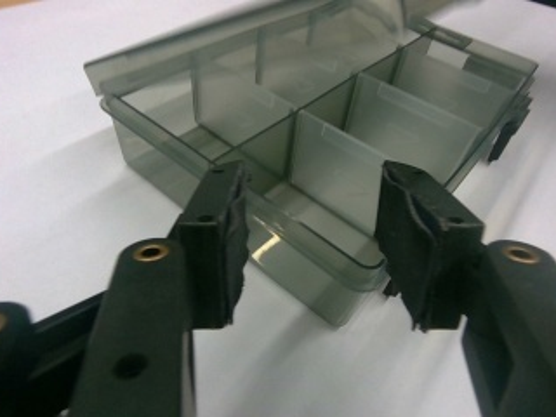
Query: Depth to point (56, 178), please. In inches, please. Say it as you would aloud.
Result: seven inches
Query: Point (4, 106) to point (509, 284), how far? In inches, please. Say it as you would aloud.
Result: ten inches
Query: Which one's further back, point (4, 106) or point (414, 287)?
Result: point (4, 106)
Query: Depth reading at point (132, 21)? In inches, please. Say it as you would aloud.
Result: twelve inches
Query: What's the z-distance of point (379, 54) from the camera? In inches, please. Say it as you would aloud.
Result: nine inches
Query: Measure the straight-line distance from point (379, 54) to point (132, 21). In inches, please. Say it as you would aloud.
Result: eight inches
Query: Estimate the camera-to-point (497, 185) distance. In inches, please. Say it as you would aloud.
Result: eight inches
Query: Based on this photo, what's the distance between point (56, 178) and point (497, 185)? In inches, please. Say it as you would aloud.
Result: nine inches
